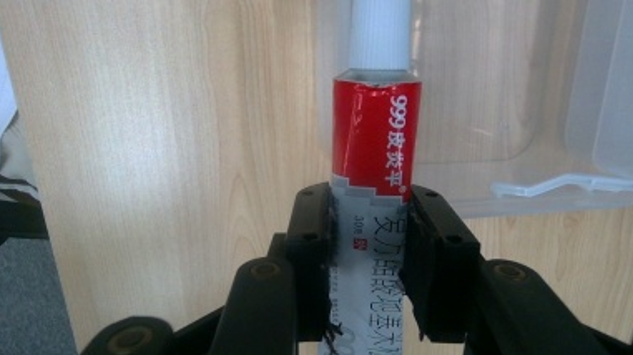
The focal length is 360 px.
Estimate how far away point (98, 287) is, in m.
0.257
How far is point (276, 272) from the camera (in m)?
0.072
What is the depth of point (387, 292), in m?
0.094
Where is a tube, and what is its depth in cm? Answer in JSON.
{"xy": [376, 88], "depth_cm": 8.2}
